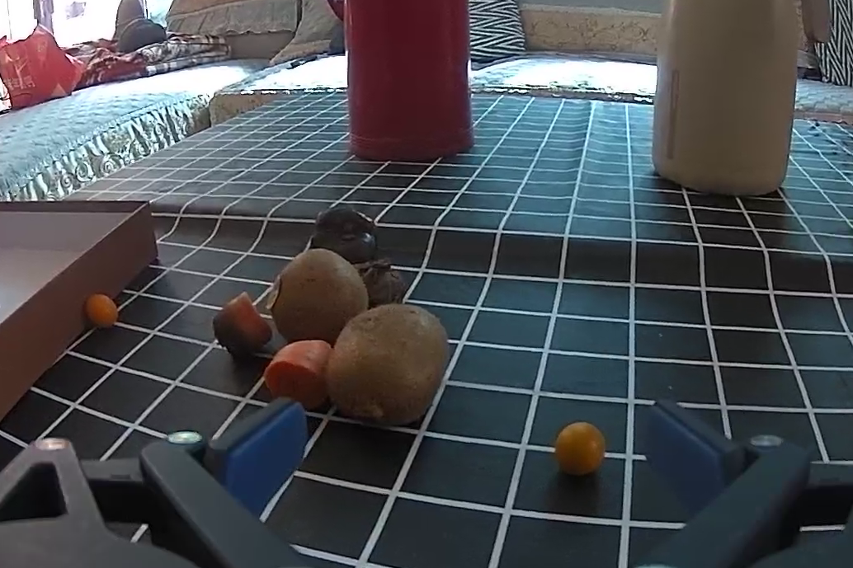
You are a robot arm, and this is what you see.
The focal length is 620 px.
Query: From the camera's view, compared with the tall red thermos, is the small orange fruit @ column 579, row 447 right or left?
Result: Right.
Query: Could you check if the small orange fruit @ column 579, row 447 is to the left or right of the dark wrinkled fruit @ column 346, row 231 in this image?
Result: Right.
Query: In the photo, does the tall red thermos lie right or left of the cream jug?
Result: Left.
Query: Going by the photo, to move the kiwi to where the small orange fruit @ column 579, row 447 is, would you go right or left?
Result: Right.
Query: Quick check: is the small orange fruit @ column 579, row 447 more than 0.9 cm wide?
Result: Yep.
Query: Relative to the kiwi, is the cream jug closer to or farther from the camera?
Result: Farther.
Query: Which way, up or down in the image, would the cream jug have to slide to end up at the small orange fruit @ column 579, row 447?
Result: Down.
